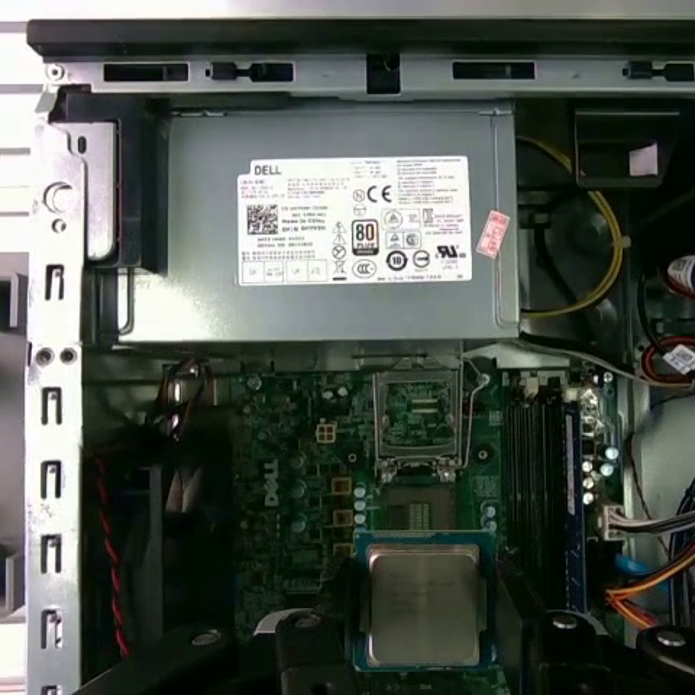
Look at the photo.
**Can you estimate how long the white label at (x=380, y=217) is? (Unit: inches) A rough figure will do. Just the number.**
3

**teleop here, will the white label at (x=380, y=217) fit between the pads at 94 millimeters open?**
yes

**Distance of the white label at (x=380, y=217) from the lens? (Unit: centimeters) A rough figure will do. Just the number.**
19

